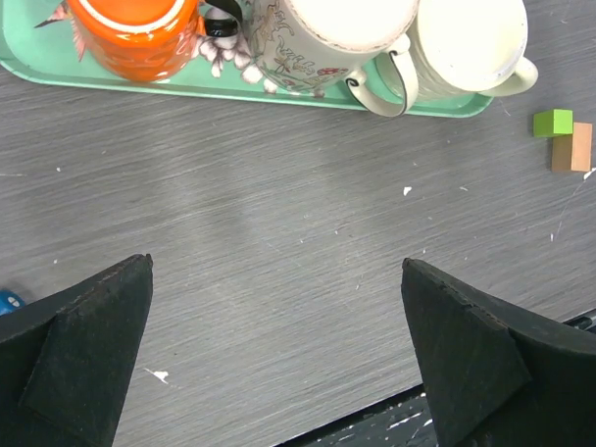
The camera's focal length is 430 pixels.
What are the components, in millimetres, of the vector that starts at the fingertips and ends at the handle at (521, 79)? Use camera axes x right, y down, z forward.
=> (205, -133, 209)
Express the cream mug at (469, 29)'s location in a fingertip-centered frame whose axes match the camera (x right, y down, z forward). Units: millimetres.
=> (146, -160, 174)
